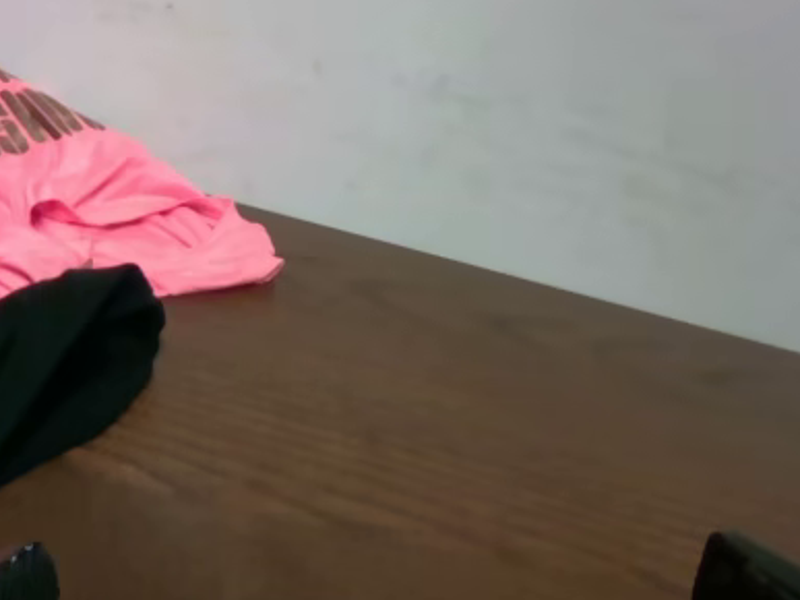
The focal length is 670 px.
remaining end effector advance to the pink garment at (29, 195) (millimeters) ... 356
side shift to align with the pink garment (millimeters; positive means right) ... -216
